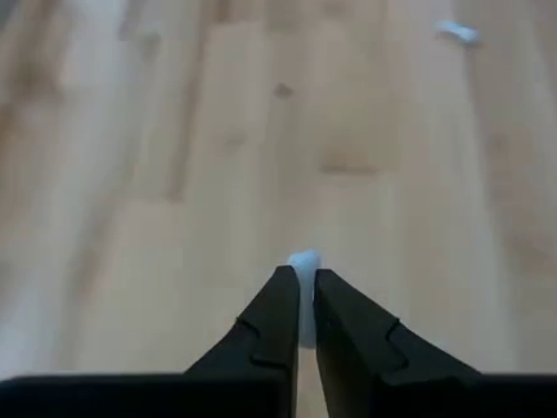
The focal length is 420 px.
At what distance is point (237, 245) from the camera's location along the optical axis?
0.242m

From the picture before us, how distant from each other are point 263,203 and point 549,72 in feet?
0.612

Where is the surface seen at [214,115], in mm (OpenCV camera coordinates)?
(-44, -65, 288)

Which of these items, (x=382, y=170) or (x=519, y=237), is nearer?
(x=519, y=237)

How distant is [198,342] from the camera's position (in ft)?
0.724

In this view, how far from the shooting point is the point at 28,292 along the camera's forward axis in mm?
255

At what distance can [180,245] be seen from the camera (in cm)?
24.9

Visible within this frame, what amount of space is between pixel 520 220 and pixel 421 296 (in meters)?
0.065

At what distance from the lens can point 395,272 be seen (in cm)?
21.7

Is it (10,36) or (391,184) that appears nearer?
(391,184)

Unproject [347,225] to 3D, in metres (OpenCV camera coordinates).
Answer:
(0.038, 0.009, 0.233)

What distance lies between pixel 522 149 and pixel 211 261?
18.4cm

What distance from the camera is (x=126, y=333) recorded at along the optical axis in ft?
0.758

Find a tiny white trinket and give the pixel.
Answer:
(302,259)

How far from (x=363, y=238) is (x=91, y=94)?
0.782 feet

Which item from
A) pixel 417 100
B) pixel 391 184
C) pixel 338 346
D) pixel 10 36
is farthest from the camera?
pixel 10 36

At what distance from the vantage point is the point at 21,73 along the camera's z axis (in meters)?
0.353

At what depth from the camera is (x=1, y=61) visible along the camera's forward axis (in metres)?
0.367
